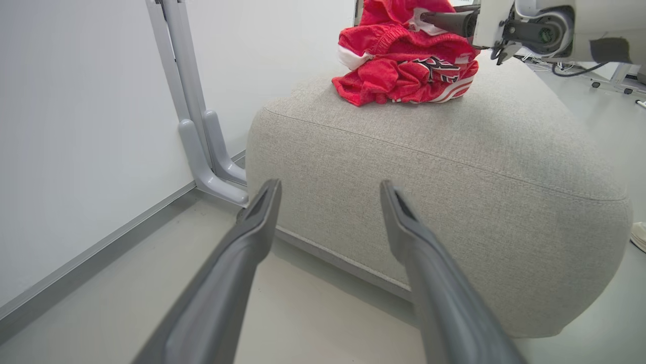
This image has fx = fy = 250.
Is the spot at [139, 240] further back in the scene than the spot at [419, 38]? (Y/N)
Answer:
Y.
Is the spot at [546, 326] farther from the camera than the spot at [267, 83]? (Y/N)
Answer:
N.
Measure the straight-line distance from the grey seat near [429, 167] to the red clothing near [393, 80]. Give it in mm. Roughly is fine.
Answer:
approx 126 millimeters
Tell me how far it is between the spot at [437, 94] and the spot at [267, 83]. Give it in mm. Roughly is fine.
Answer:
Just about 545 millimeters.
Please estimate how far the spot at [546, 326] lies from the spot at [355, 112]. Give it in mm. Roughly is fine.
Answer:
~365 millimeters
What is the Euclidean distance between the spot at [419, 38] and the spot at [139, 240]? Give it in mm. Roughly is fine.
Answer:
The distance is about 655 millimeters.
